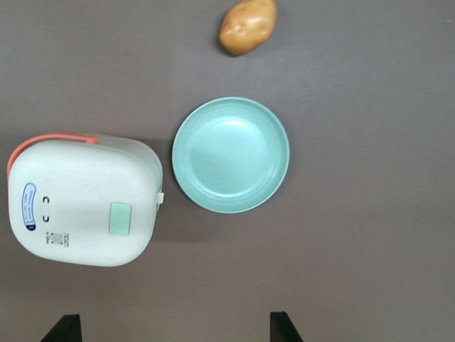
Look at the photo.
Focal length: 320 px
Query: Give a pixel on the potato, and its distance along the optical axis in cm. If it isn't there, say 'N/A'.
Result: <246, 24>, 45.8cm
Query: Find a plate and give the pixel. If it isn't there, say 'N/A'.
Result: <232, 153>
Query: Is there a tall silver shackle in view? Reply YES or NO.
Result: NO.
